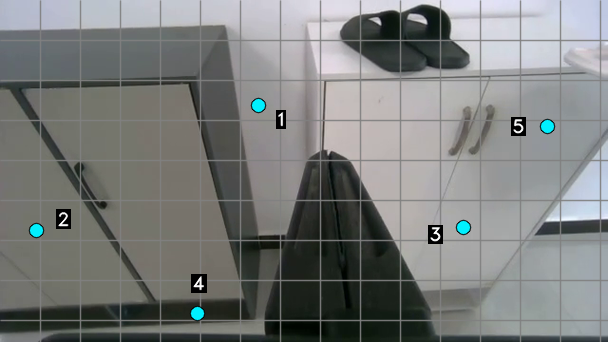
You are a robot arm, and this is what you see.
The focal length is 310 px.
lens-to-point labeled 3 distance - 27.5 inches
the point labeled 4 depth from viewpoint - 36.7 inches
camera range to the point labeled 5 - 21.0 inches
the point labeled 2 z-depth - 25.3 inches
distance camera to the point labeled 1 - 31.2 inches
